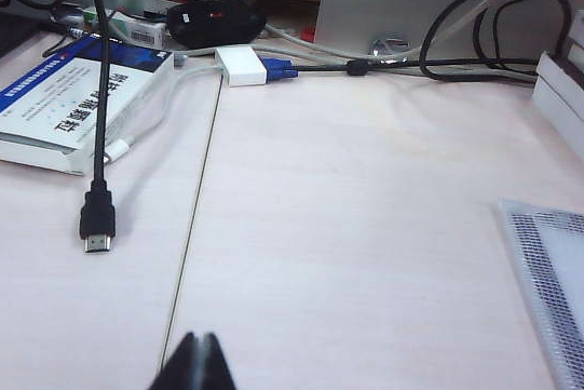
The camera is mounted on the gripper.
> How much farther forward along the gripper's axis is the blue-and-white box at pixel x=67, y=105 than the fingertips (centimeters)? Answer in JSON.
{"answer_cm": 28.1}
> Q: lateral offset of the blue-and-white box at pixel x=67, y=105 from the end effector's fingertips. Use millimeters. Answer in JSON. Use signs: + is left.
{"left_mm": 132}
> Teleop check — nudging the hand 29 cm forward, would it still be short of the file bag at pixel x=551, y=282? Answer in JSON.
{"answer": false}
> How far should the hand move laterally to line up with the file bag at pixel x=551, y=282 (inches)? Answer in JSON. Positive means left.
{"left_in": -7.6}
